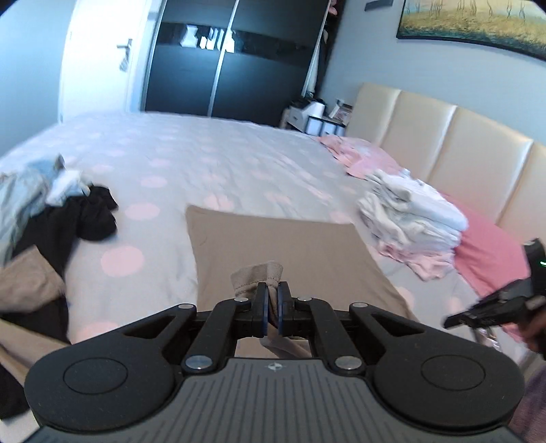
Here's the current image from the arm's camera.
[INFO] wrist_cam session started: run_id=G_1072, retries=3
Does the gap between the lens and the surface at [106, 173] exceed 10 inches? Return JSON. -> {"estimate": true}
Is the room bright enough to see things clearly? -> Yes, the room is brightly lit and most things are easy to make out.
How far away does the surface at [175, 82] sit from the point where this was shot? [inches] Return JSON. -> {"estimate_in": 80.2}
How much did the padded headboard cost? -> The photo can't tell me that.
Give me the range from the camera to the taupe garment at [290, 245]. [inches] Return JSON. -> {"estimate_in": 19.8}
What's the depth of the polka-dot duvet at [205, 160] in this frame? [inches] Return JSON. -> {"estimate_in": 31.9}
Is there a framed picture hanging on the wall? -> Yes, at the upper right.
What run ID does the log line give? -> The log line gives the run ID as G_1072.
